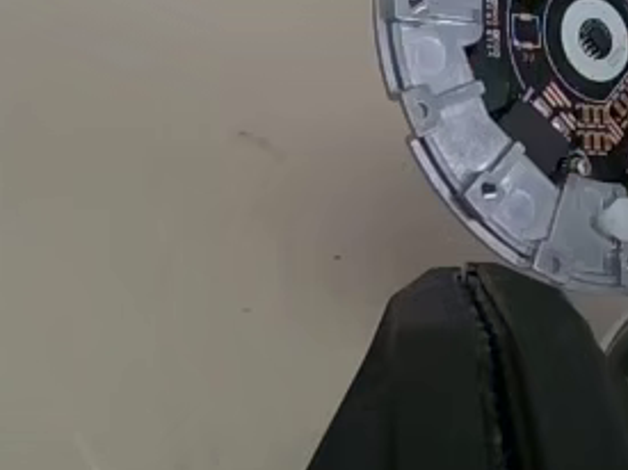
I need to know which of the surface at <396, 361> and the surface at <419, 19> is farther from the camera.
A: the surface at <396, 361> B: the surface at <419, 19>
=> B
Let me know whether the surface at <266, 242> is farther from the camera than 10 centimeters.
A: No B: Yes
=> B
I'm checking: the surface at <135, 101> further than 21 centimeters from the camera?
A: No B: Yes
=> B
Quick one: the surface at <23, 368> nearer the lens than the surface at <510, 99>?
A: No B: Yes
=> A
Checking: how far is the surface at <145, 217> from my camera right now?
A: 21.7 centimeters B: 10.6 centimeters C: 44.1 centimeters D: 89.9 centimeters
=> A
